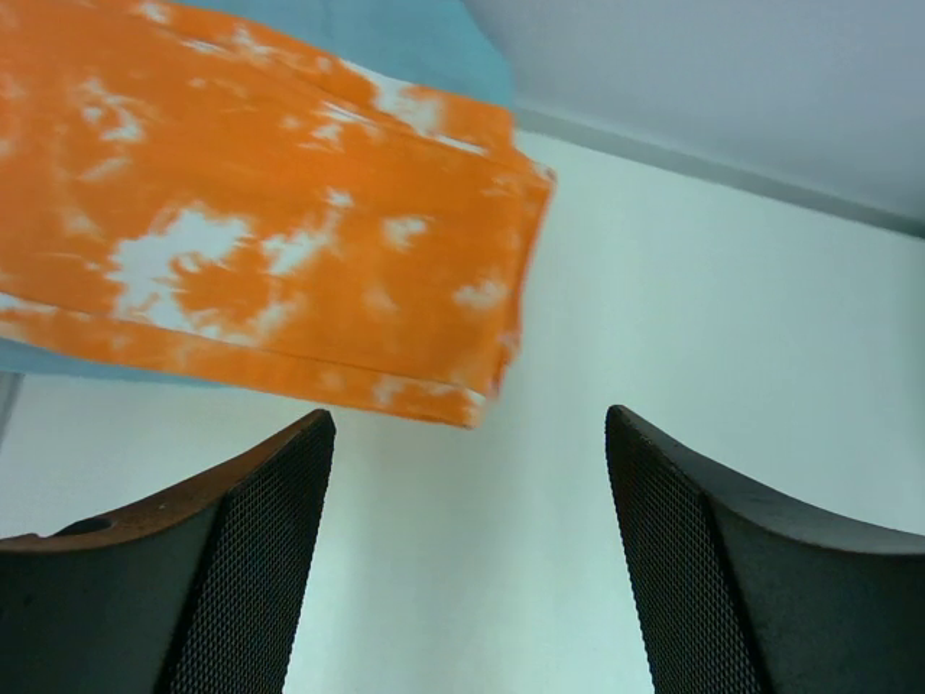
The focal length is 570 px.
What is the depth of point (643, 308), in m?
0.464
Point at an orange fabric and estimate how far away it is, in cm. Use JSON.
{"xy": [242, 208], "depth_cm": 33.0}
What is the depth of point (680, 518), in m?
0.095
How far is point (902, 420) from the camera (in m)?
0.510
